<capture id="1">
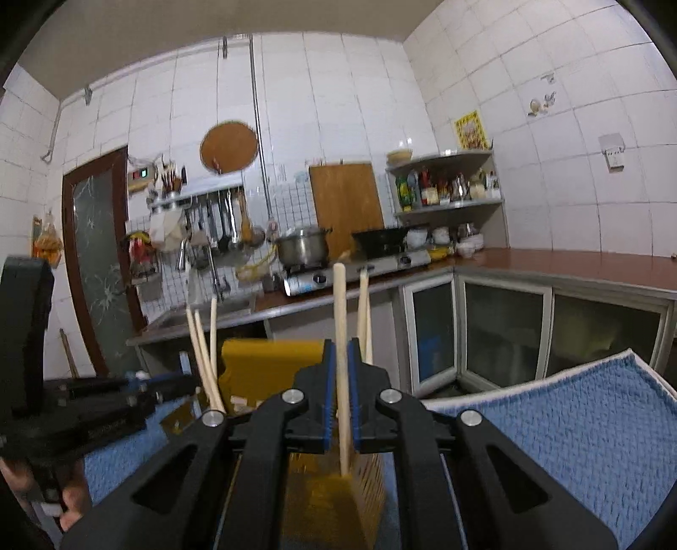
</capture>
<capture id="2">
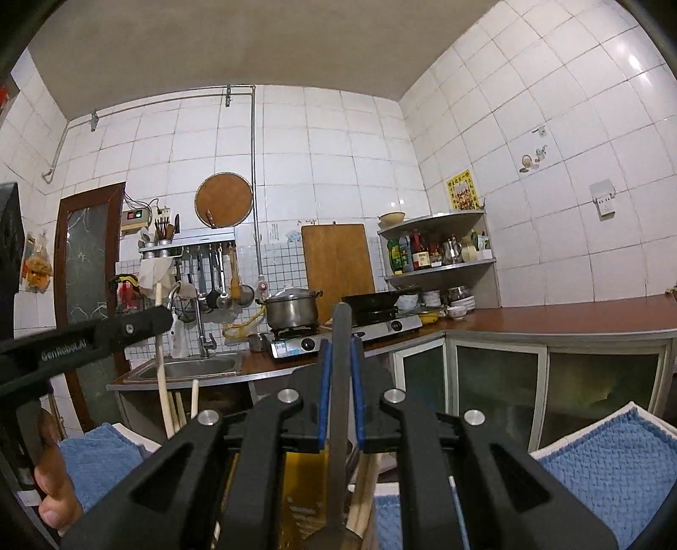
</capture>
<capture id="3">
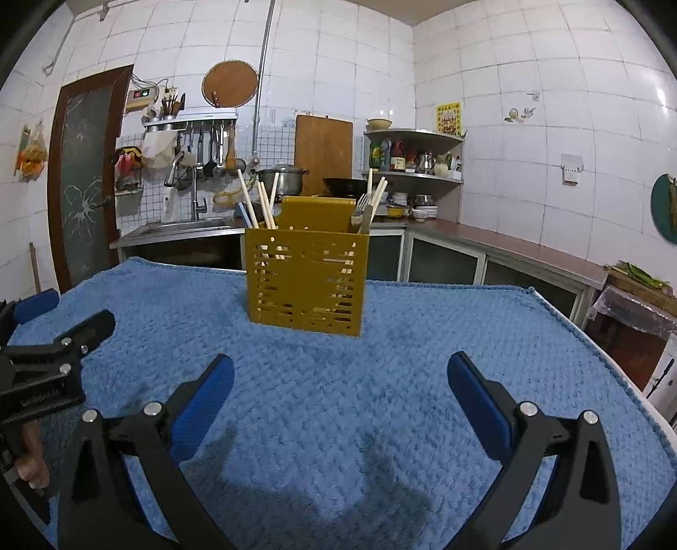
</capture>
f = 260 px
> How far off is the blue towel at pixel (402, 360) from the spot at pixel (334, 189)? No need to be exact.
1.3 meters
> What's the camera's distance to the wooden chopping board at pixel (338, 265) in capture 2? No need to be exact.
1.6 meters
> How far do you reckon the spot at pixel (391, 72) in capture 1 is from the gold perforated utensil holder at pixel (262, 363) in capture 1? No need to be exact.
2.3 meters
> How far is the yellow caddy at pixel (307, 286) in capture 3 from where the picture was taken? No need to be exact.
0.3 meters
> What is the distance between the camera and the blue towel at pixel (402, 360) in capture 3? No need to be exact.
0.3 meters
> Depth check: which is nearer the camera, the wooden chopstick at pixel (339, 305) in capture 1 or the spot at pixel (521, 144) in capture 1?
The wooden chopstick at pixel (339, 305) in capture 1
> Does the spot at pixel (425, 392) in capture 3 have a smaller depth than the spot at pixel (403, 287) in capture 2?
Yep
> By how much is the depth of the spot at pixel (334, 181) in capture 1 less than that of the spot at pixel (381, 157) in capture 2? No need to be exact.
0.3 meters
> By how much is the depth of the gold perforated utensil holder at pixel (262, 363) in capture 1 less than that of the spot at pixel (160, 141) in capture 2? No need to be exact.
1.1 meters
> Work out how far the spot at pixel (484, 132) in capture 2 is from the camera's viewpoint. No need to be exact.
1.3 meters
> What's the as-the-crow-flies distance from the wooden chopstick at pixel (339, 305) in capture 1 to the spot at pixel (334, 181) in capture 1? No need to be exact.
1.5 meters
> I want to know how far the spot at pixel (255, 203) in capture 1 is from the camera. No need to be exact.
1.4 meters
